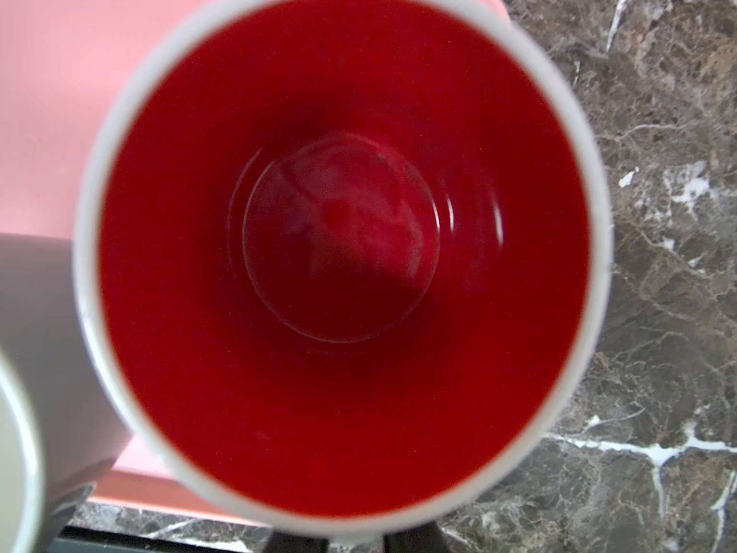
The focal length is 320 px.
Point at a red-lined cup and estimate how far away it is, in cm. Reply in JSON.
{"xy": [343, 230], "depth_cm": 12.5}
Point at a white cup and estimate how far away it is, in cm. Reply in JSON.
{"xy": [44, 418], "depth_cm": 6.2}
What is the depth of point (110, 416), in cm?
8.5
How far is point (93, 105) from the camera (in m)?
0.144
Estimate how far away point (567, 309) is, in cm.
5.8
